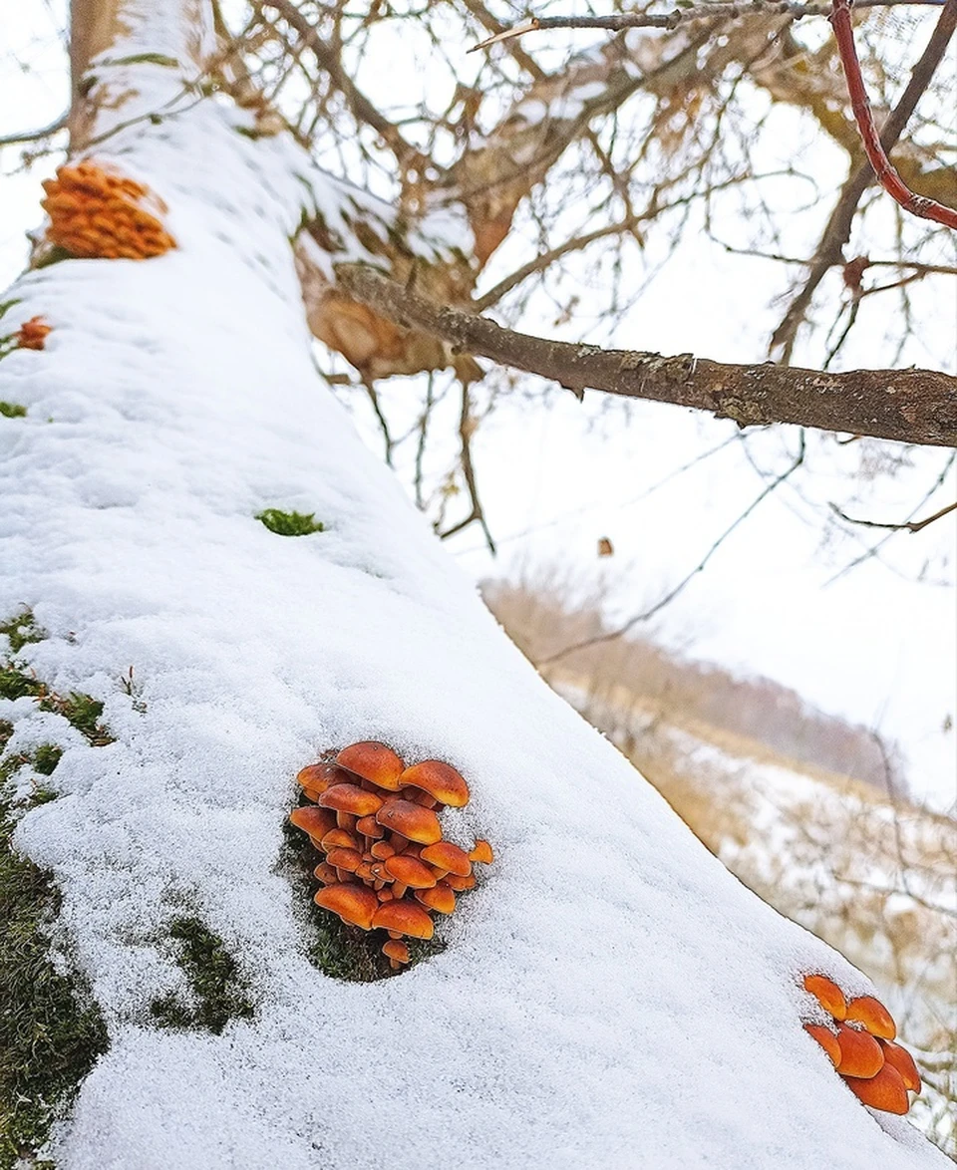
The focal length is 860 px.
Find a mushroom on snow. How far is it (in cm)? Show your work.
Location: (386, 840)
Endpoints: (351, 744), (424, 936)
Span in pixels = √((424 - 351)² + (936 - 744)²) = 205 px
Actual span ≈ 11.4 cm
Depth = focal length · actual span / span in pixels = 860 · 11.4 / 205 = 47.8 cm
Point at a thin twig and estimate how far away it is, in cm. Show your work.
Location: (687, 578)
Endpoints: (539, 667), (803, 449)
Span in pixels = √((803 - 539)² + (667 - 449)²) = 342 px
Actual span ≈ 47.3 cm
Depth = focal length · actual span / span in pixels = 860 · 47.3 / 342 = 118.9 cm
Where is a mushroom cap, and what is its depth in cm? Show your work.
Location: (373, 763)
Endpoints: (343, 748), (400, 774)
Span in pixels = √((400 - 343)² + (774 - 748)²) = 63 px
Actual span ≈ 3.6 cm
Depth = focal length · actual span / span in pixels = 860 · 3.6 / 63 = 49.1 cm
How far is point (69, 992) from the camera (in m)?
0.441
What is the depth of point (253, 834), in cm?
49.3
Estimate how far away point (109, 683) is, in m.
0.556
